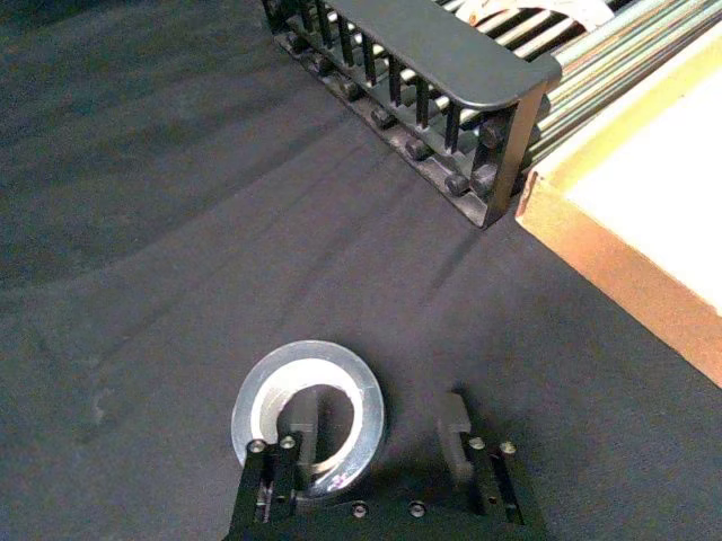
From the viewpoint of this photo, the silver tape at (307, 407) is 6.8in away.
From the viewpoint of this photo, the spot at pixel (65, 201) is 10.6in away.
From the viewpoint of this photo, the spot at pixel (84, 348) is 8.6in away.
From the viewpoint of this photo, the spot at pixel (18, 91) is 12.9in away.
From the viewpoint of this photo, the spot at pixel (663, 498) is 6.3in away.
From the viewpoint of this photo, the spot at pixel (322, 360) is 7.2in away.
